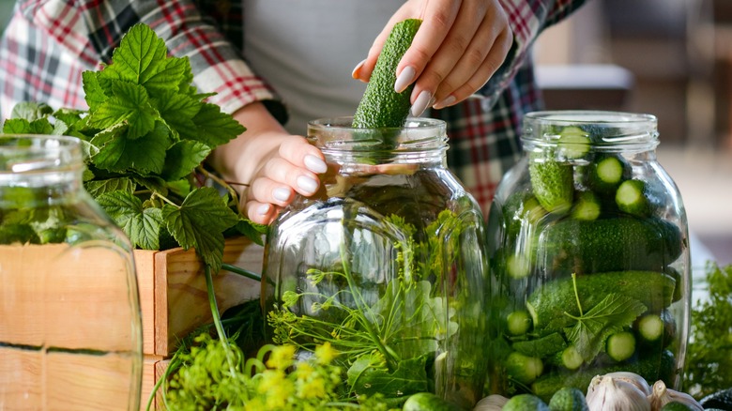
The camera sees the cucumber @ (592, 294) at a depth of 88.4 cm.
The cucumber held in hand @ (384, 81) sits 90.2 cm from the camera.
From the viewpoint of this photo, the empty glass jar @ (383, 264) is 84.4 cm away.
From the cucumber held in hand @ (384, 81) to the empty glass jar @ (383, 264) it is 14.0 cm.
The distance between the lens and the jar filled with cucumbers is 88.9 cm.
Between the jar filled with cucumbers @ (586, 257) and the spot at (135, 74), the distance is 34.7 cm.
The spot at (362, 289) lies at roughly 84.6 cm from the camera.
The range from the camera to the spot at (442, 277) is 86.4 cm.
